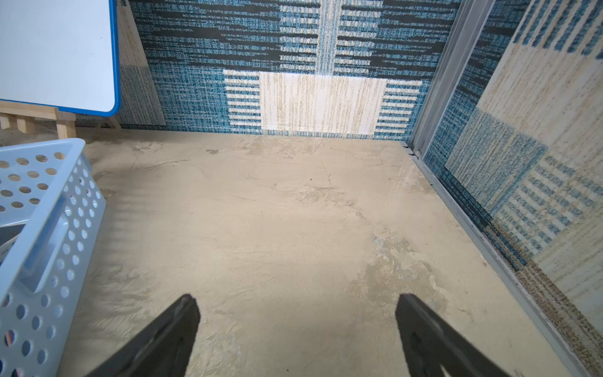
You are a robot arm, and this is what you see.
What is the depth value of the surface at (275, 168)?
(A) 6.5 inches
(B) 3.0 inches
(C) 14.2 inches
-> C
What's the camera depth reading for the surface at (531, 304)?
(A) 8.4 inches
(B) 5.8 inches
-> A
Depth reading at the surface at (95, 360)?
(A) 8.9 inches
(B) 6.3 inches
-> B
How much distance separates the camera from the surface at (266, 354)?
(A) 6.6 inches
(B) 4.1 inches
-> A
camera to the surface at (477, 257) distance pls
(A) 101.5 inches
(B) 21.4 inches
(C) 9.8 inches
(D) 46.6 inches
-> C
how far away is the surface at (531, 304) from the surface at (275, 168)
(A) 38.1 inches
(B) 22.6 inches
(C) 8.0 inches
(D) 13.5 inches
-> D
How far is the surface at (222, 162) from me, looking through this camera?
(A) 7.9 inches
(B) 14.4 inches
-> B
